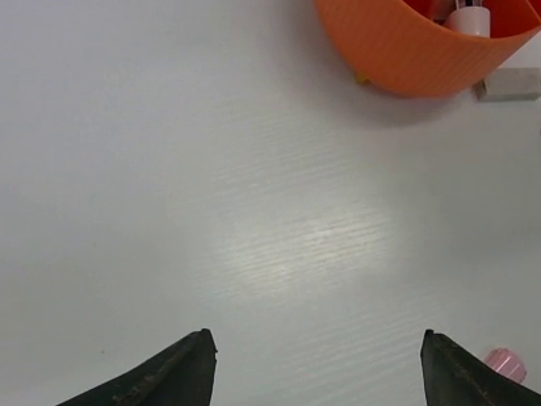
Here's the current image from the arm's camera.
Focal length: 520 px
approach-axis distance from the jaw tips to the stubby pink-capped tube located at x=502, y=360 = 9.9 cm
Euclidean distance to the orange tub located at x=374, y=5 from fingertips = 21.0 cm
the stubby pink-capped tube located at x=502, y=360 L/R of the jaws = right
